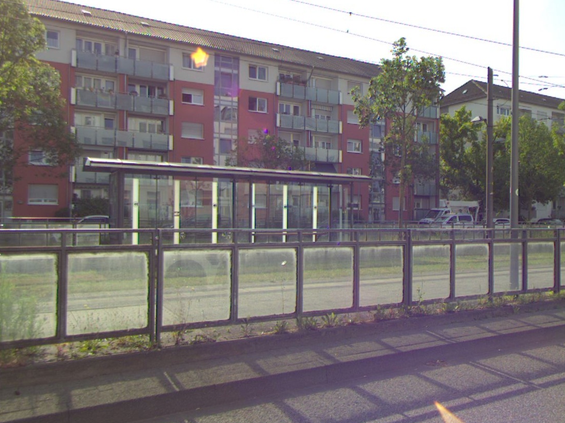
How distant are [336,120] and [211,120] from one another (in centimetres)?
1218

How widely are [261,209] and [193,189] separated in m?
6.06

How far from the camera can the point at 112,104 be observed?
126ft

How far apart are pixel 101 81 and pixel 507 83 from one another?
36.9 m

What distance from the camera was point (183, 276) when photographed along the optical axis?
10846 millimetres

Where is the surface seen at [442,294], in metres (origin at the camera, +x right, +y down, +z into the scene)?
(1.93, 0.96, 6.03)

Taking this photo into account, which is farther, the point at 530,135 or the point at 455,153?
the point at 455,153

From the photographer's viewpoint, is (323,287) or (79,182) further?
(79,182)

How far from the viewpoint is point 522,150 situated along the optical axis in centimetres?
4336

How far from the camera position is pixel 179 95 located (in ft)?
148

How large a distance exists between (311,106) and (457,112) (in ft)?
59.8

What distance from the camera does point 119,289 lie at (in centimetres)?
920

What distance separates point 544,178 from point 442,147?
477 inches

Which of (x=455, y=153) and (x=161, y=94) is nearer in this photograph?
(x=161, y=94)

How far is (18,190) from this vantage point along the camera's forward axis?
116 ft

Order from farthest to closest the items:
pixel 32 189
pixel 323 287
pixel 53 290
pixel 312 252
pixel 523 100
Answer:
1. pixel 523 100
2. pixel 32 189
3. pixel 312 252
4. pixel 53 290
5. pixel 323 287

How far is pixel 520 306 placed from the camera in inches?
254

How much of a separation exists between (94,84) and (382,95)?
84.7 ft

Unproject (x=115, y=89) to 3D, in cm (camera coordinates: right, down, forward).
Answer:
(-1219, -860, 3804)

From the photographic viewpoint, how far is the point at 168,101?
1569 inches

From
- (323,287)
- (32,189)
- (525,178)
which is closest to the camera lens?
(323,287)

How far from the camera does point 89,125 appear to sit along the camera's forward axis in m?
37.1

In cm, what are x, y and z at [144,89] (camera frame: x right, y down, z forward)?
(-1070, -917, 4036)
